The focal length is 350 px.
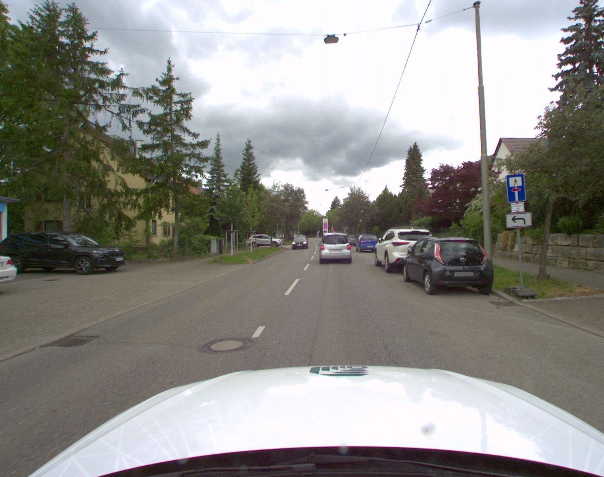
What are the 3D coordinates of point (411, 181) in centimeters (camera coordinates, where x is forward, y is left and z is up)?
(6055, -1959, 996)

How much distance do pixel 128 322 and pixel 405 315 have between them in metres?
5.32

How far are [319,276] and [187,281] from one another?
474cm

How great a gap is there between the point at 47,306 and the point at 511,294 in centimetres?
1088

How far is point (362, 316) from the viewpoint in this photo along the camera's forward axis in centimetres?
663

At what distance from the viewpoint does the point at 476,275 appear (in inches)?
324

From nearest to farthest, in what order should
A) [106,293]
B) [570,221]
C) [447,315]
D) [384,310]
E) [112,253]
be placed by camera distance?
[447,315]
[384,310]
[106,293]
[570,221]
[112,253]

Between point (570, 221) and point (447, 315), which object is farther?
point (570, 221)

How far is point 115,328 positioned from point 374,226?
2053 inches

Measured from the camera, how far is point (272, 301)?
8.55 metres

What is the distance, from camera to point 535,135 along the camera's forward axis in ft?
29.1

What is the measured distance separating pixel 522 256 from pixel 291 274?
10.5 m

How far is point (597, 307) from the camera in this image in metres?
6.35

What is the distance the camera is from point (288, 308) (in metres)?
7.56

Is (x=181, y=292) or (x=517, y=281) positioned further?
(x=181, y=292)

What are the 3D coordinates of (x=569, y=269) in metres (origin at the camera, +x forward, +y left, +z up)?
(11.38, -9.24, -1.07)

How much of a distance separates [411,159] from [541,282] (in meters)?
55.7

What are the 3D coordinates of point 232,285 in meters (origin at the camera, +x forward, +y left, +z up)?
(11.79, 2.18, -1.51)

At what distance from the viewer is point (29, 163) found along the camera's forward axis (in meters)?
18.5

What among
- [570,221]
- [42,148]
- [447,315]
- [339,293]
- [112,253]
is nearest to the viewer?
[447,315]

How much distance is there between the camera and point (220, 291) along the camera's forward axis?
10.5 m

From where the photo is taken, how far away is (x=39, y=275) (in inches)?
589
